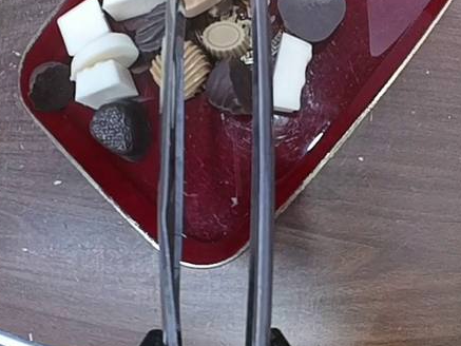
Prompt: Is a right pan the correct fix for the red tray at (373, 18) being off-centre?
Response: Yes

Prompt: If the robot grabbed at the view's centre and missed the chocolate at (115, 59), on which side of the chocolate at (115, 59) did that attempt land, right or left?
Response: Right

Prompt: Does moving the red tray at (373, 18) to the image centre require decreasing its x-coordinate?
Response: Yes

